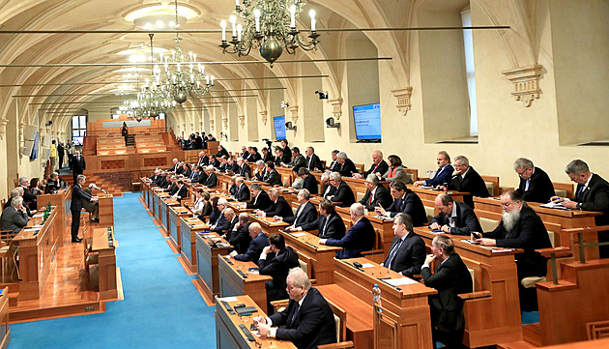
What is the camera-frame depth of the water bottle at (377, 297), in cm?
411.3
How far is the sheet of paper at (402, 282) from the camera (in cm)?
432.4
